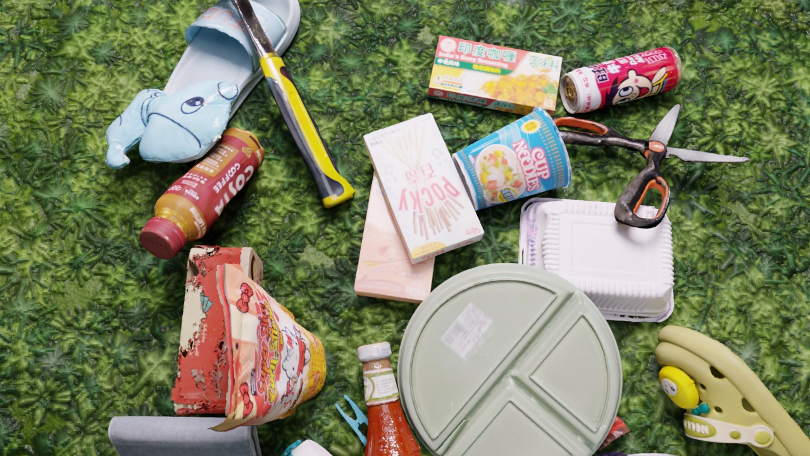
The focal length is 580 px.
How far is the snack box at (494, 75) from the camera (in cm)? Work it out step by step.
Edge pixels: (432, 66), (558, 89)
Physical size parallel to the image plane ≈ 15.8 cm
Apparent size = √((558 - 432)² + (89 - 66)²) = 128 px
Depth = focal length × physical size / apparent size = 580 × 15.8 / 128 = 71.6 cm
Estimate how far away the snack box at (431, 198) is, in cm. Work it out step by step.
Edge pixels: (397, 123), (448, 251)
Physical size parallel to the image plane ≈ 15.4 cm
Apparent size = √((448 - 397)² + (251 - 123)²) = 138 px
Depth = focal length × physical size / apparent size = 580 × 15.4 / 138 = 64.7 cm
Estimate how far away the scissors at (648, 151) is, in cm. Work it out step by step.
Edge pixels: (567, 117), (647, 228)
Physical size parallel to the image plane ≈ 15.6 cm
Apparent size = √((647 - 567)² + (228 - 117)²) = 137 px
Depth = focal length × physical size / apparent size = 580 × 15.6 / 137 = 66.0 cm
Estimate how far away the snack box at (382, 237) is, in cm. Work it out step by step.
Edge pixels: (375, 176), (356, 294)
Physical size parallel to the image plane ≈ 13.6 cm
Apparent size = √((375 - 356)² + (294 - 176)²) = 120 px
Depth = focal length × physical size / apparent size = 580 × 13.6 / 120 = 65.7 cm
